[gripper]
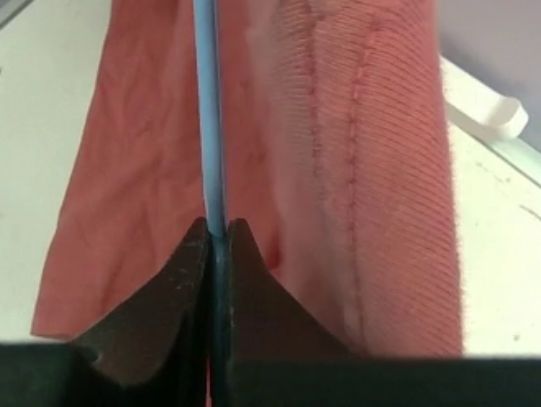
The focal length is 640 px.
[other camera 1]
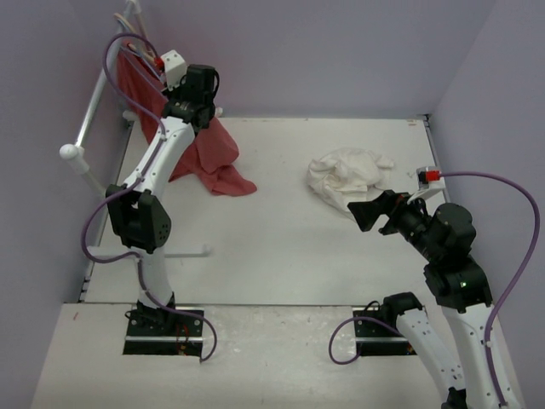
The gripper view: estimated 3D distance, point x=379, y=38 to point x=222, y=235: 6.0 centimeters
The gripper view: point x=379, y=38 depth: 10.3 centimeters
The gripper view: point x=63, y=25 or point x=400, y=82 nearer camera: Point x=400, y=82
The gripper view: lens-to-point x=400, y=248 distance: 11.1 centimeters
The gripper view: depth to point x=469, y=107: 44.9 centimeters
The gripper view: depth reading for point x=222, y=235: 14.3 centimeters
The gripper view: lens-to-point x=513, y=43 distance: 41.5 centimeters
